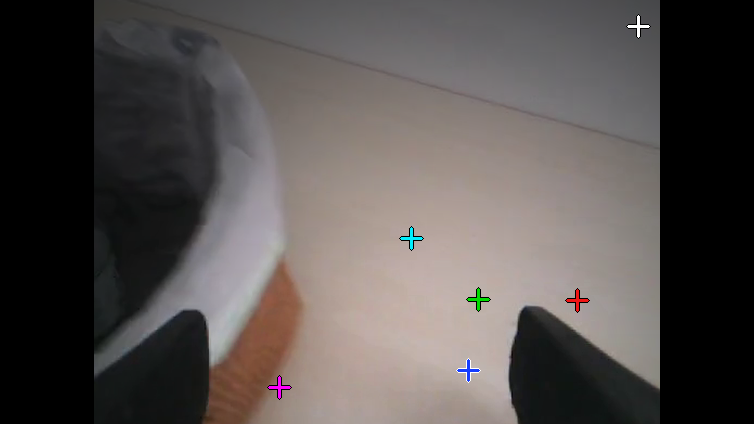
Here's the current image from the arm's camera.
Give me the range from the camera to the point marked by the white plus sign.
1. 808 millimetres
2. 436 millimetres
2
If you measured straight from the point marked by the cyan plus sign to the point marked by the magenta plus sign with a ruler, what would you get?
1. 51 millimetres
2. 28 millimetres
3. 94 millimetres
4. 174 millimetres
4
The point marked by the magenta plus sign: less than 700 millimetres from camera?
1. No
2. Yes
2
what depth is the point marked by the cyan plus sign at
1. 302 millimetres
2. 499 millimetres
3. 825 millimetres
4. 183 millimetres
2
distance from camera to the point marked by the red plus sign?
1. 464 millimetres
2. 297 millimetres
1
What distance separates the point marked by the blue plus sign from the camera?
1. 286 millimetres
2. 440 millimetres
2
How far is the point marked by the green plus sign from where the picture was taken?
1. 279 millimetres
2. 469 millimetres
2
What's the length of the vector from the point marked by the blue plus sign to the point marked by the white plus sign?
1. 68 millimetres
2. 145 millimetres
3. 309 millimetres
3
